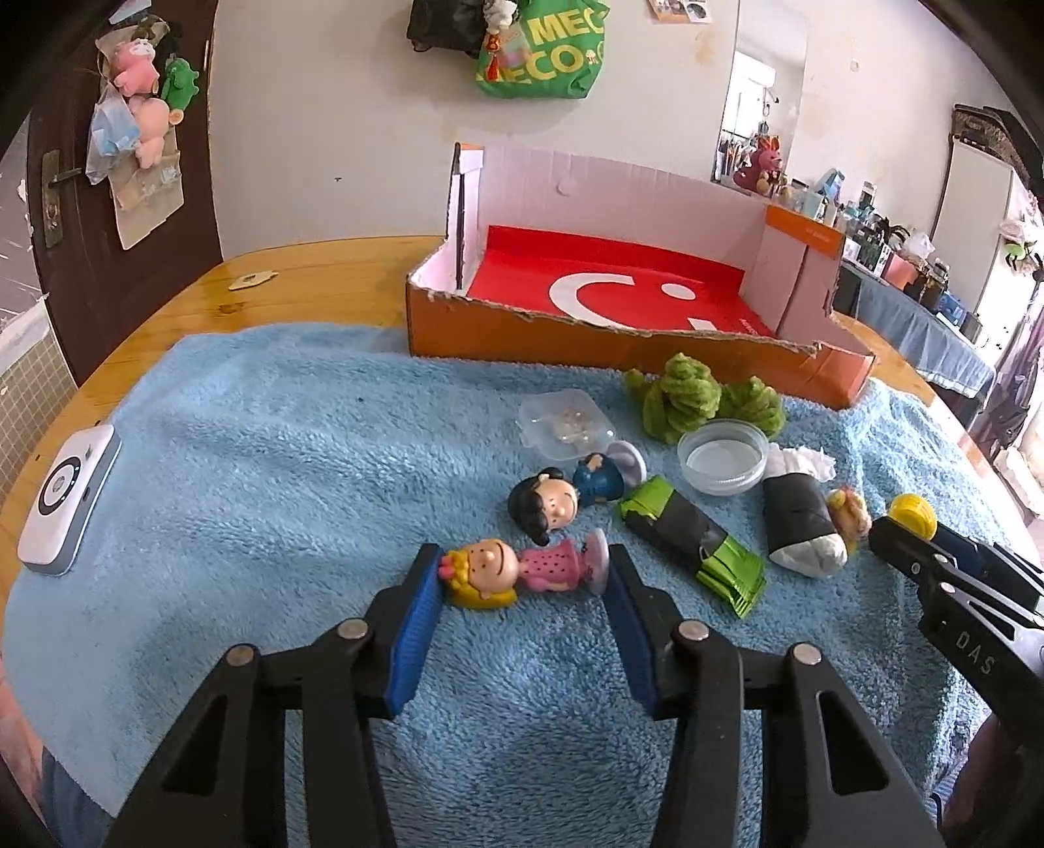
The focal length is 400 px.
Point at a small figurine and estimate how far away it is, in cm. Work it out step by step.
Pixel: (483, 572)
Edges: (442, 579), (608, 560)
Apparent size = √((608 − 442)² + (579 − 560)²) = 167 px
True size ≈ 4.7 cm
Depth = focal length × true size / apparent size = 400 × 4.7 / 167 = 11.3 cm
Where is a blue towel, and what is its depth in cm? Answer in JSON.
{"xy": [280, 478], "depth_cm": 14.1}
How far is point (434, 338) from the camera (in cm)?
18.8
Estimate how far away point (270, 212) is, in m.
1.003
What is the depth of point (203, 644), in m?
0.088
